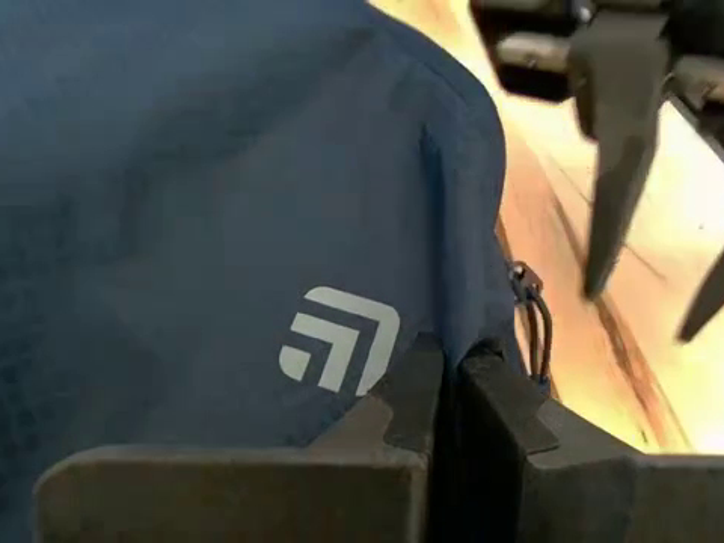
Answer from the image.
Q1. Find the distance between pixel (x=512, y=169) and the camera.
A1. 258 millimetres.

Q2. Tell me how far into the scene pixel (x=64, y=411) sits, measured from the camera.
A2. 136 millimetres.

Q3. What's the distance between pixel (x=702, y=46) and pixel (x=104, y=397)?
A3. 207 millimetres.

